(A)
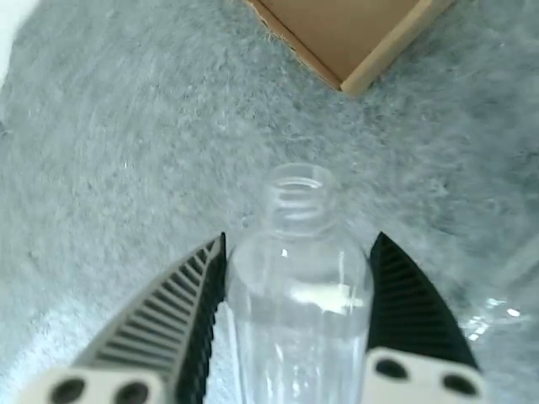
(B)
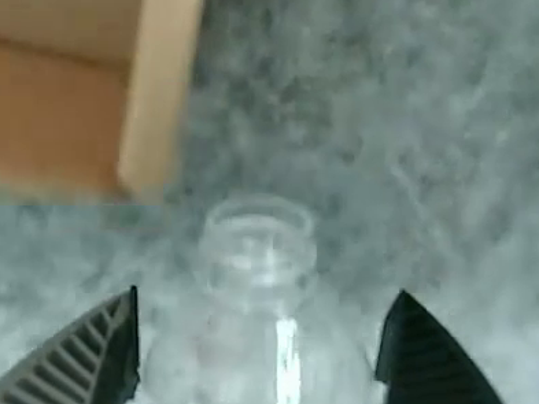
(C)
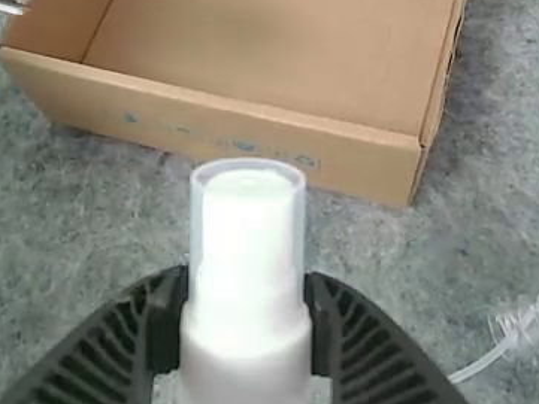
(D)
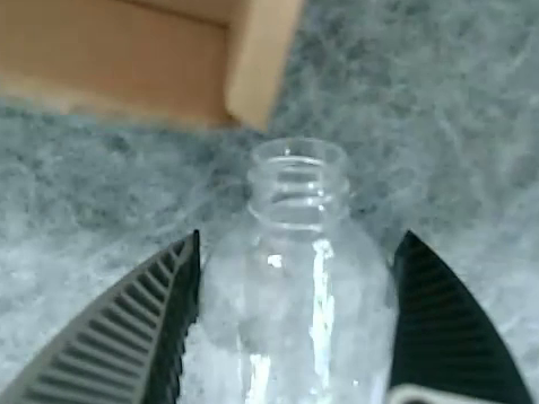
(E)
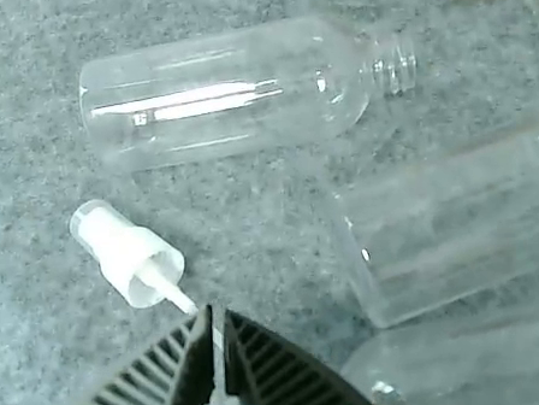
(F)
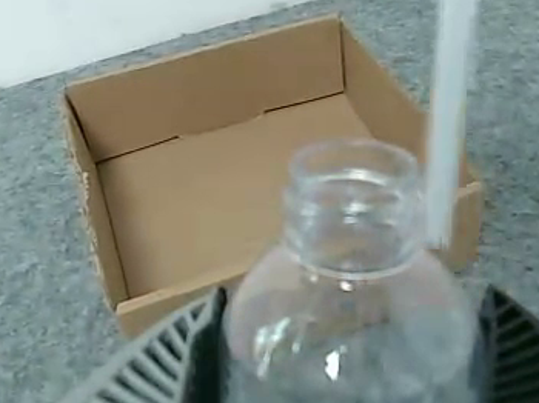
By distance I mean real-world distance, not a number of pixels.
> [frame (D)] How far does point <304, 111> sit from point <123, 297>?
About 2.2 in.
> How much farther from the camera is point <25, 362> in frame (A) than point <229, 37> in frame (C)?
3.8 in.
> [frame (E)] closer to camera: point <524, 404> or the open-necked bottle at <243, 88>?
Point <524, 404>.
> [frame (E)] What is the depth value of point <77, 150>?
About 8.6 in.
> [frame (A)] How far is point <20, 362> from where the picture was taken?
About 18.5 in.
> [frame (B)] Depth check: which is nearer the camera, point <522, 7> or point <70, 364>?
Point <70, 364>.
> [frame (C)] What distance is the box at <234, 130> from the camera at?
About 11.6 in.
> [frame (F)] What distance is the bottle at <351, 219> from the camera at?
About 4.2 in.
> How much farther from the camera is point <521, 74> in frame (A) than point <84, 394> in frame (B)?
5.0 in.
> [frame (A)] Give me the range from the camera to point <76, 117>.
About 15.4 in.
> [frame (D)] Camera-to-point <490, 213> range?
About 5.1 in.
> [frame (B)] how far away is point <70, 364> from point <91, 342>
About 0.3 in.
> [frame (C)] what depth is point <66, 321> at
About 12.3 in.
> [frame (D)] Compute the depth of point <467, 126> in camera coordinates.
About 4.7 in.
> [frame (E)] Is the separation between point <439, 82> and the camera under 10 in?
Yes.
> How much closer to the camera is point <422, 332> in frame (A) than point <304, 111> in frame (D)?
1.1 in.
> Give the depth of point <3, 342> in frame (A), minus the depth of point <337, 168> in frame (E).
11.5 in.
